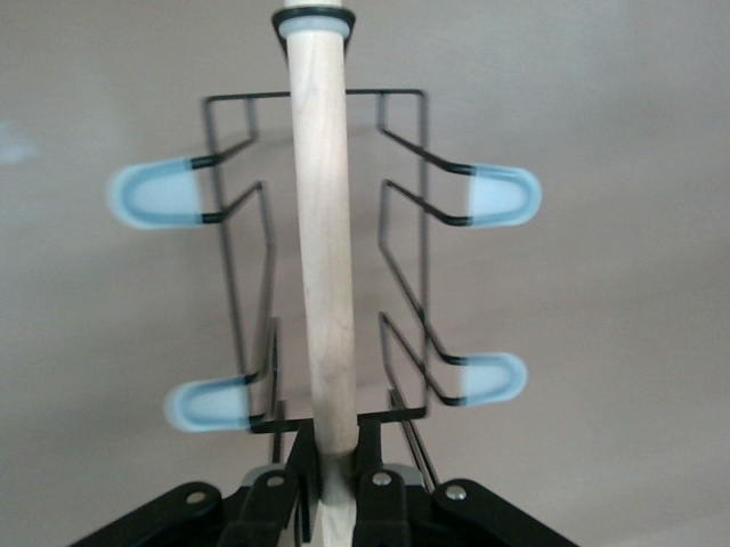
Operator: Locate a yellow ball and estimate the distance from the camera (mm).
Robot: I don't see the yellow ball anywhere in the frame.
Operator: Where in the image can you see a wooden rod handle?
Robot: [319, 228]
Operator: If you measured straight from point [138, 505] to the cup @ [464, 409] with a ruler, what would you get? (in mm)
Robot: No cup in view, so I can't say.
